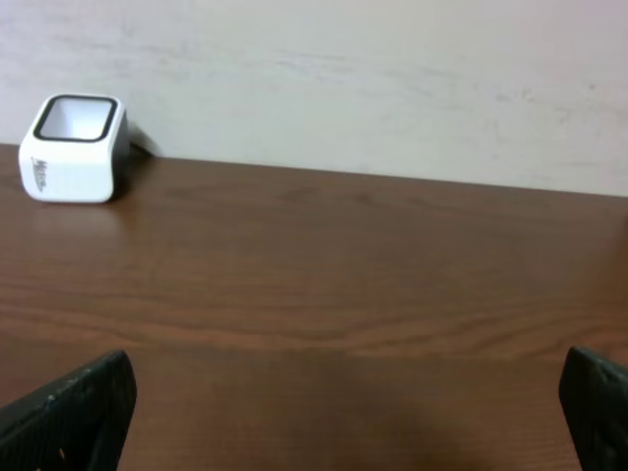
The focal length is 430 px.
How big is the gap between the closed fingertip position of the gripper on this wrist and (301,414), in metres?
0.184

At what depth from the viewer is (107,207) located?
18.14 inches

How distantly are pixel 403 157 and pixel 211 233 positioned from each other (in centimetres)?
28.6

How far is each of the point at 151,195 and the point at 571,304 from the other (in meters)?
0.447

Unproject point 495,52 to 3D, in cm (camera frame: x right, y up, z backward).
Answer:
(22.3, 22.5, -50.5)

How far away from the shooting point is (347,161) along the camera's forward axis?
580 millimetres

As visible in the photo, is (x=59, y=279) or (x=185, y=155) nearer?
(x=59, y=279)

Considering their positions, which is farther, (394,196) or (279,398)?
(394,196)

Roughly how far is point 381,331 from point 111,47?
0.459 metres

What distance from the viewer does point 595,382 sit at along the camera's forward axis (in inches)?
3.14

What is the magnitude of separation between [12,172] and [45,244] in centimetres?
18.0

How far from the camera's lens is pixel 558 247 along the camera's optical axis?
17.87 inches

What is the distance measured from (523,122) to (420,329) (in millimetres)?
366

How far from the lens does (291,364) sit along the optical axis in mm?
294

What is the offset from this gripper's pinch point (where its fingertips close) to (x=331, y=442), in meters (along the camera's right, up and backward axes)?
(0.005, -0.086, -0.152)

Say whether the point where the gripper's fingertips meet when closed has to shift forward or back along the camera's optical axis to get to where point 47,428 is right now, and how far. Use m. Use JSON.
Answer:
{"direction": "back", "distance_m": 0.024}

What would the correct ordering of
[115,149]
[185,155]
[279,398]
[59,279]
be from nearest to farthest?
[279,398] < [59,279] < [115,149] < [185,155]

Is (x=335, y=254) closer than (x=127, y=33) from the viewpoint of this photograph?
Yes

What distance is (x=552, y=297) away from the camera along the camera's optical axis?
1.236 feet

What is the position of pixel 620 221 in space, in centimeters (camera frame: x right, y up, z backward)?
(39.7, 1.8, -52.1)

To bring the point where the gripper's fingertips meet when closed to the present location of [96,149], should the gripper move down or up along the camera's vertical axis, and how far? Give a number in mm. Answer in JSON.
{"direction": "up", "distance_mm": 121}

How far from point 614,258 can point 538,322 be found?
0.581 feet

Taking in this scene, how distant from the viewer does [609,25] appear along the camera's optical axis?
48.6cm

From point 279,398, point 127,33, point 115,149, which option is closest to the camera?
point 279,398

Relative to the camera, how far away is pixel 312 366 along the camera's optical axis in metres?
0.294

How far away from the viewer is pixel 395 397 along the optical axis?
0.276 meters

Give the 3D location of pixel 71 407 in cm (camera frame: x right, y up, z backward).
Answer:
(-4.2, -3.0, -7.6)
